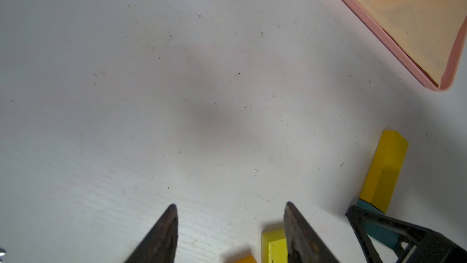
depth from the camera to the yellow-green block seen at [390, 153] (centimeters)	22
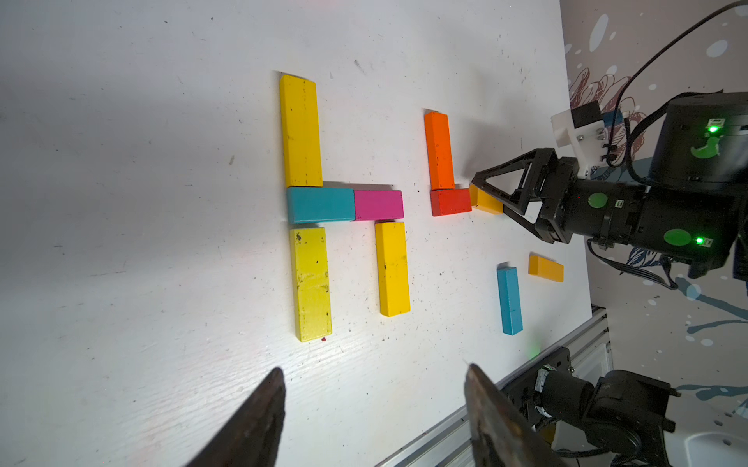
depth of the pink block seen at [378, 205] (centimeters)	26
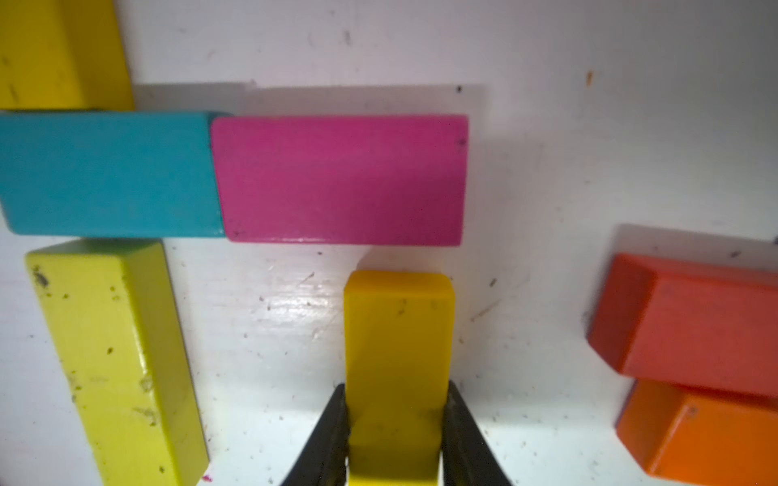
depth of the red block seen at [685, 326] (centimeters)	7
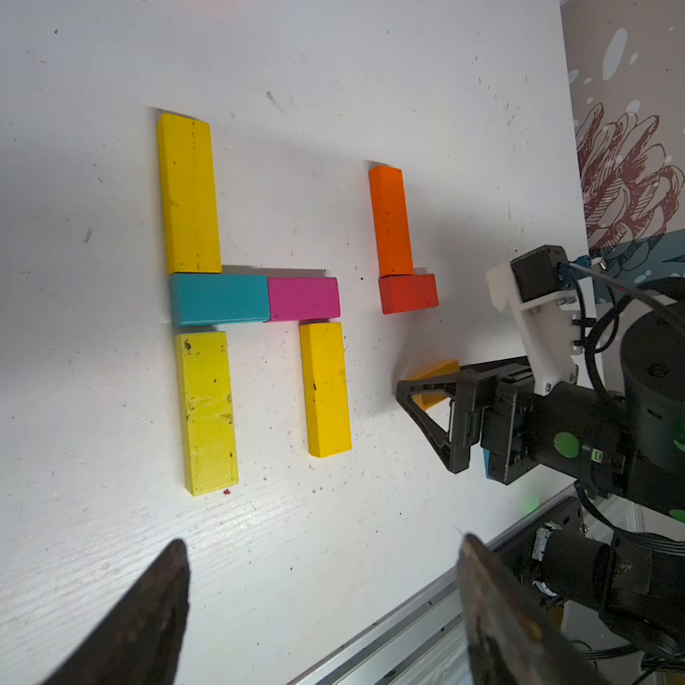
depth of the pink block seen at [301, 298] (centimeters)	27
